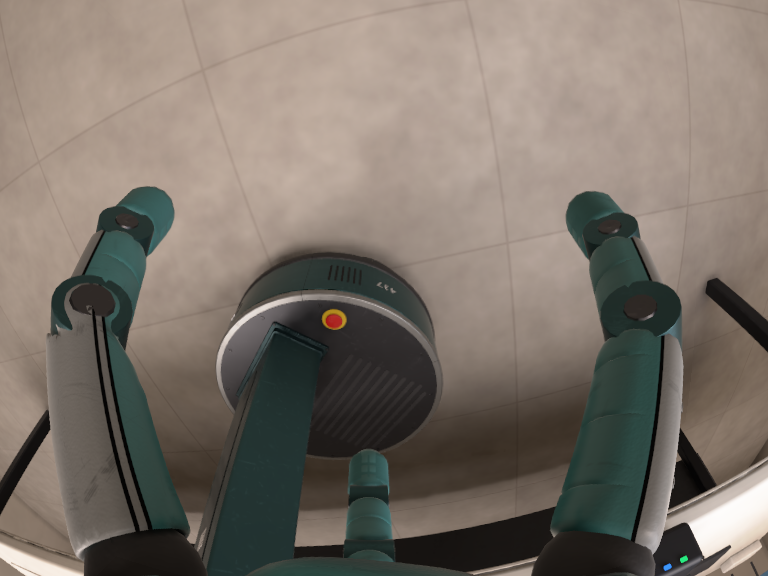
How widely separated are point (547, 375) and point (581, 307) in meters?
0.268

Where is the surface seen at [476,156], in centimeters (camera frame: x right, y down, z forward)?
(21.3, -30.2, 86.2)

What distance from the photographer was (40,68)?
66.5 centimetres

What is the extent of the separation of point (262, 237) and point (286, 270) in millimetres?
148

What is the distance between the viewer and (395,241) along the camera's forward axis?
96.5cm

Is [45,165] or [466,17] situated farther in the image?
[45,165]

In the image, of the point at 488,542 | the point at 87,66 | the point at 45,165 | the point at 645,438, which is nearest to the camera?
the point at 645,438

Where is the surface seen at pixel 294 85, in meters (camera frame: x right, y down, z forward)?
(-0.195, -0.441, 0.772)

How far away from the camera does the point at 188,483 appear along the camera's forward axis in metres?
1.514

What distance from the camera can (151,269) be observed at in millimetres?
981

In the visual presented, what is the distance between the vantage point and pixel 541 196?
2.989 feet

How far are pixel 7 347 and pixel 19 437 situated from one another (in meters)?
0.821

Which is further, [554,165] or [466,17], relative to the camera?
[554,165]

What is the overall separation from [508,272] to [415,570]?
104.1 centimetres

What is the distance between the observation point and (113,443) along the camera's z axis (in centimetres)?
4.7

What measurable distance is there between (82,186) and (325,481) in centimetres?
136.8

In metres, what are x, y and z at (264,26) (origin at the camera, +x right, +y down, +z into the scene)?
(-0.257, -0.563, 0.700)

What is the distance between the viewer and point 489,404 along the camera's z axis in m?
1.262

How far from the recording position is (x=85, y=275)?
6.9cm

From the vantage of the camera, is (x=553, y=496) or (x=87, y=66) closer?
(x=87, y=66)

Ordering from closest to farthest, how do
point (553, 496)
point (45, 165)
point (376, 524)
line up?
point (376, 524), point (45, 165), point (553, 496)

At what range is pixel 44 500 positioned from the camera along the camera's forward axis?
1.845 metres

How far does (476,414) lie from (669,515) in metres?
0.816
